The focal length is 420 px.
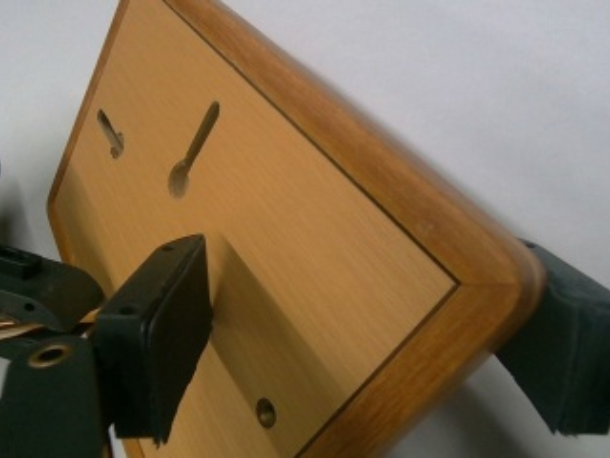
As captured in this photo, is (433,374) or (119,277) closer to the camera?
(433,374)

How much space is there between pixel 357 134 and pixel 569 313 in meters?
0.05

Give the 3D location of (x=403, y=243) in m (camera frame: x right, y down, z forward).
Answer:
(0.019, 0.003, 0.082)

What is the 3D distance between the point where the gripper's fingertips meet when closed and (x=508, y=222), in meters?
0.06

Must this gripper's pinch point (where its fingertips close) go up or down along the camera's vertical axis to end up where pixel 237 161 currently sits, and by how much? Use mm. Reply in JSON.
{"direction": "up", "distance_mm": 27}

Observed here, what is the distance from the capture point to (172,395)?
2.93 inches

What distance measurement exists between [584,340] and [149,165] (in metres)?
0.13

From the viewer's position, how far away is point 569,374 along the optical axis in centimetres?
6.6

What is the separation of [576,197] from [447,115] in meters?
0.05

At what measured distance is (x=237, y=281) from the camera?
0.330 feet

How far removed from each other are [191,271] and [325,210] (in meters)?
0.03

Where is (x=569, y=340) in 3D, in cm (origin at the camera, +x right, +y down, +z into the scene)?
(4.2, 1.8, 6.6)

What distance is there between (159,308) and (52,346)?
17 mm

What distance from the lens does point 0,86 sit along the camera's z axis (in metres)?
0.30

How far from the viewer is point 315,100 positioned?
0.318 ft

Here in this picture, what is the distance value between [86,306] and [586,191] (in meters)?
0.16

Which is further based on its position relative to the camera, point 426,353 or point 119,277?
point 119,277

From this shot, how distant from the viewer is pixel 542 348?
0.07 meters

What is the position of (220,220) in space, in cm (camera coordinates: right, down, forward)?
(-2.4, -0.2, 11.6)

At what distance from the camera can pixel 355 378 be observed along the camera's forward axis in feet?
0.29

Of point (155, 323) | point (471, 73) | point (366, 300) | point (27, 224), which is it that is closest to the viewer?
point (155, 323)

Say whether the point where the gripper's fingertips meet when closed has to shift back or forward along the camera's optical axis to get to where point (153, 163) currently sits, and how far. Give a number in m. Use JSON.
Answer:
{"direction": "forward", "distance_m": 0.026}

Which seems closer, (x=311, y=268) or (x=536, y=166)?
(x=311, y=268)

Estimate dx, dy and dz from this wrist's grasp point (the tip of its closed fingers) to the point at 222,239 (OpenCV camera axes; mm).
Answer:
(-32, -6, 2)

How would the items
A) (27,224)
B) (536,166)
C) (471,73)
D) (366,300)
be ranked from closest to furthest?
(366,300)
(536,166)
(471,73)
(27,224)

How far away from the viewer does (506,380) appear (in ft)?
0.38

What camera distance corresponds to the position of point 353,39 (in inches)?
7.60
